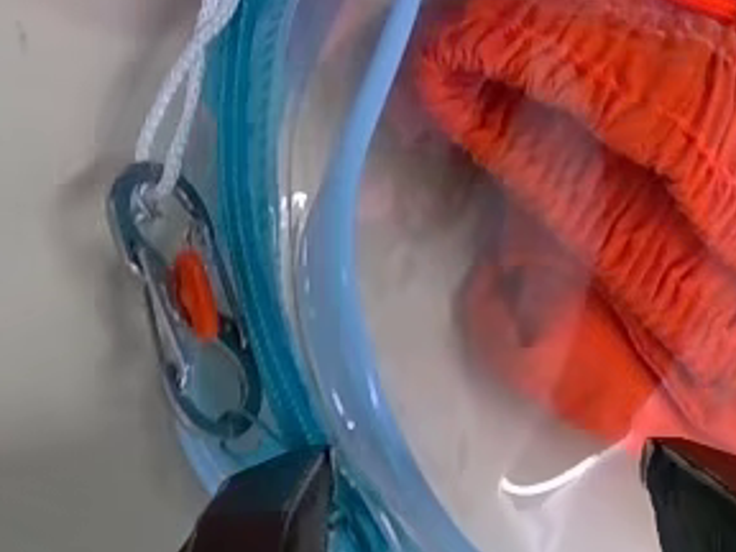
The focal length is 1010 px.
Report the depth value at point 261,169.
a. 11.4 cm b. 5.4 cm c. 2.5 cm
a.

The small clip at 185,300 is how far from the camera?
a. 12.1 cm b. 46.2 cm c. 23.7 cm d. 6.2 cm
a.

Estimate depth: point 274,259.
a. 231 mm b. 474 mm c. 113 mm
c.

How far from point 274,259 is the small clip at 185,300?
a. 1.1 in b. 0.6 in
b.

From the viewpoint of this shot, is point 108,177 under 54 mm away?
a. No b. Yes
a.

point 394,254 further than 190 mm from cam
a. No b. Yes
a.

